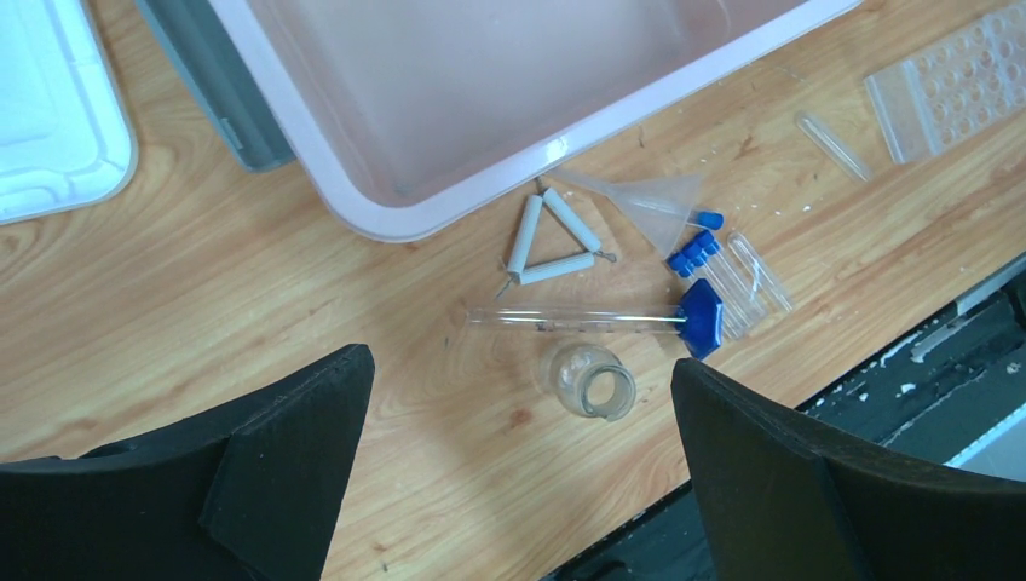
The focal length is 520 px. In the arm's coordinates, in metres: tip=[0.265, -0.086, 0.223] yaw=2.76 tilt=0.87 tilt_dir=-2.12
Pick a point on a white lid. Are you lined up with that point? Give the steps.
White lid: at (65, 132)
Where the gripper would land, going straight down: (462, 316)
Error right in the image ≈ -0.231 m
Error up in the image ≈ 0.104 m
Image right, in the arm's axes = (cos(yaw), sin(yaw)) = (cos(2.76), sin(2.76)) = (-0.928, 0.372)
Image up, in the arm's axes = (-sin(yaw), cos(yaw)) = (-0.372, -0.928)
Move = error right · image right + error up · image up = -0.231 · (-0.928, 0.372) + 0.104 · (-0.372, -0.928) = (0.176, -0.182) m
Target = tip + move = (0.265, -0.086) + (0.176, -0.182) = (0.441, -0.268) m
Distance to move = √(0.176² + (-0.182)²) = 0.253 m
Lined up (within 0.02 m)? 0.253 ≥ 0.02, so no
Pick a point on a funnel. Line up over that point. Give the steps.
Funnel: at (657, 200)
Where the gripper would land, going straight down: (462, 316)
Error right in the image ≈ 0.132 m
Error up in the image ≈ 0.083 m
Image right, in the arm's axes = (cos(yaw), sin(yaw)) = (cos(2.76), sin(2.76)) = (-0.928, 0.372)
Image up, in the arm's axes = (-sin(yaw), cos(yaw)) = (-0.372, -0.928)
Move = error right · image right + error up · image up = 0.132 · (-0.928, 0.372) + 0.083 · (-0.372, -0.928) = (-0.153, -0.028) m
Target = tip + move = (0.265, -0.086) + (-0.153, -0.028) = (0.112, -0.114) m
Distance to move = √((-0.153)² + (-0.028)²) = 0.156 m
Lined up before the move (within 0.02 m)? 0.156 ≥ 0.02, so no
